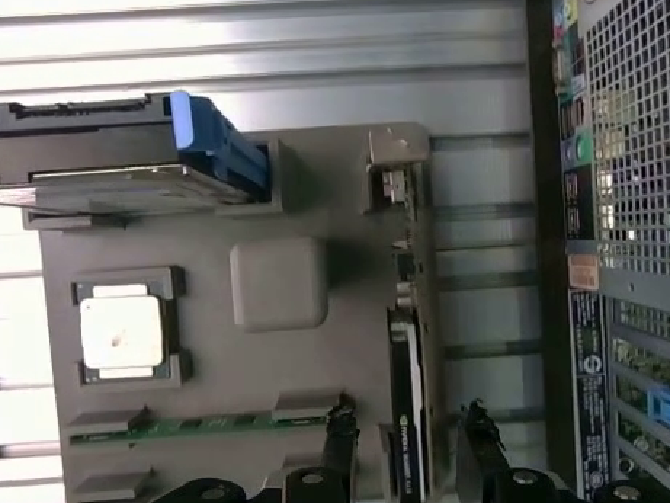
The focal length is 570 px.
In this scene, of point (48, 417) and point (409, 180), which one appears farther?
point (48, 417)

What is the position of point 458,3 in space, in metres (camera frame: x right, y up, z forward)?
(0.070, 0.139, 0.318)

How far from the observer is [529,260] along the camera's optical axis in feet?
1.049

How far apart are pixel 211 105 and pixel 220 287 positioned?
0.530 feet

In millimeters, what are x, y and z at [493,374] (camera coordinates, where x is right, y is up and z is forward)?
(92, -71, 323)

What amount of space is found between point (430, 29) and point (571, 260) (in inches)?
5.92

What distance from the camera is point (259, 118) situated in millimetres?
327

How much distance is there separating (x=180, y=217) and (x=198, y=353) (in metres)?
0.076

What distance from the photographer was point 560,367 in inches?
12.04

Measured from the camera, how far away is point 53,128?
17.3 cm

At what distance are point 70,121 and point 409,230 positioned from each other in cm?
13.3

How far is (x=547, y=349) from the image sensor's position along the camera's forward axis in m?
0.307

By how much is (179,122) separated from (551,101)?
213 mm

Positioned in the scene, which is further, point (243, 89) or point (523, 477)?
point (243, 89)

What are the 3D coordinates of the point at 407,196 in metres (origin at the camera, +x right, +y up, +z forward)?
(0.031, 0.023, 0.237)

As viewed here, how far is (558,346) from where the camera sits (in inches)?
12.02

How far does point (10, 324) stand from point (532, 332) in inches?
11.73

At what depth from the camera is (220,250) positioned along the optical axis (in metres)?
0.321

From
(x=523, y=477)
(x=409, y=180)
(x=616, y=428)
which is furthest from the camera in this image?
(x=616, y=428)

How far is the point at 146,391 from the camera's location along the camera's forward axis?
12.72 inches

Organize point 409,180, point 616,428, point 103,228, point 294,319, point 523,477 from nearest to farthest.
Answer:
point 523,477
point 294,319
point 409,180
point 616,428
point 103,228

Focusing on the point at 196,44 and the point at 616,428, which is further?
the point at 196,44

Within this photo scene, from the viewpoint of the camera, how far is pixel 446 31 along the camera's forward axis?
319 mm
